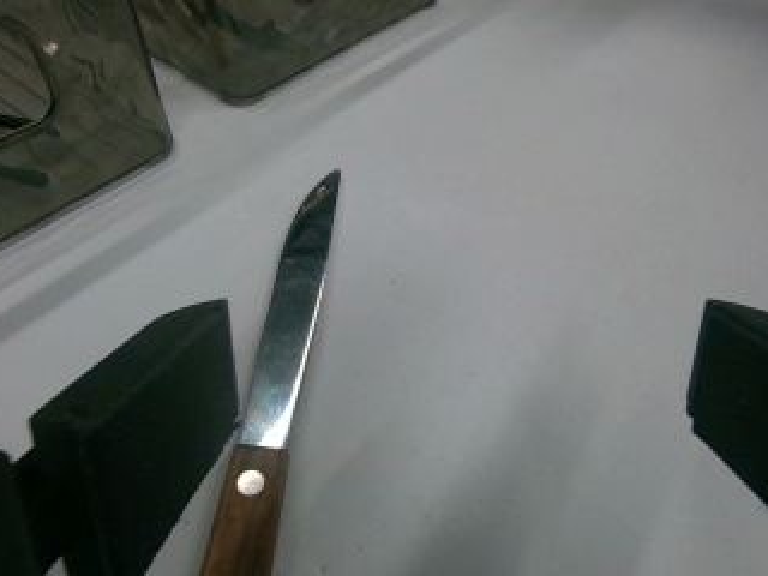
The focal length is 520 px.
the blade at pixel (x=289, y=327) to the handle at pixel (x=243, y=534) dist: 6 centimeters.
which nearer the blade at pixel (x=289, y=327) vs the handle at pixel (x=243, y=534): The handle.
